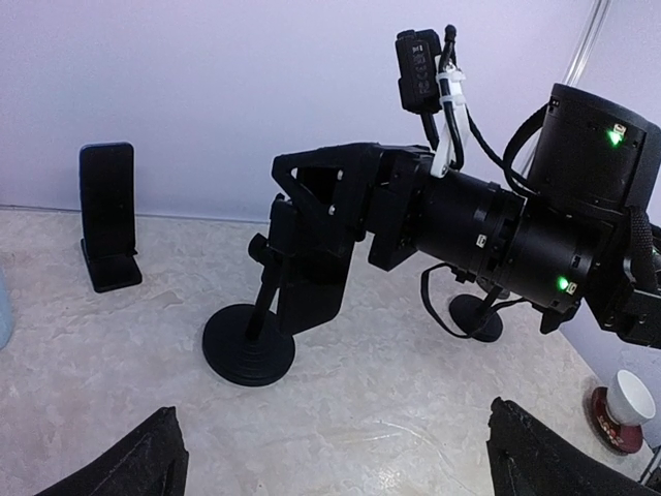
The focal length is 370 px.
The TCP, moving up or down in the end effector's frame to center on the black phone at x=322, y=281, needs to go 3 in down.
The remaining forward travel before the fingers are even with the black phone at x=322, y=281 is 8 in.
